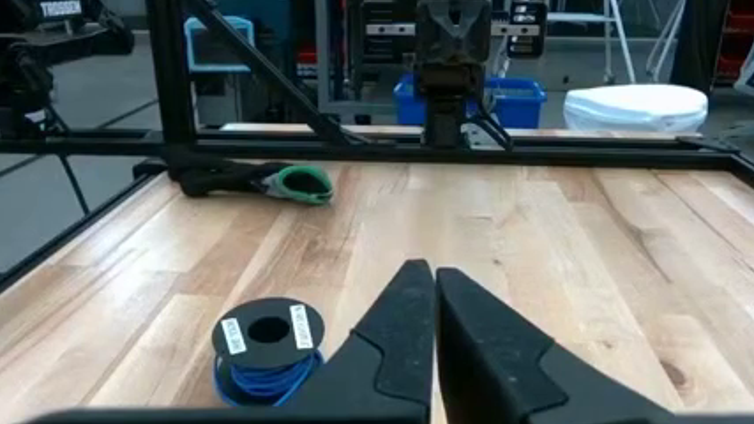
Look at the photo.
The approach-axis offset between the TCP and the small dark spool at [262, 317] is 0.210 m.
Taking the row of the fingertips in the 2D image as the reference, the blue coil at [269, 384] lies below it.
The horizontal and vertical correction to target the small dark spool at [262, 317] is 0.085 m to the left and 0.144 m down.
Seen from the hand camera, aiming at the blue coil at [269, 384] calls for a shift down.
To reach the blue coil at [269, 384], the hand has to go left.
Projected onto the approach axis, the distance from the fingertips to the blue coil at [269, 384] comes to 0.169 m.
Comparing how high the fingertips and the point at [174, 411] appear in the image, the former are higher.
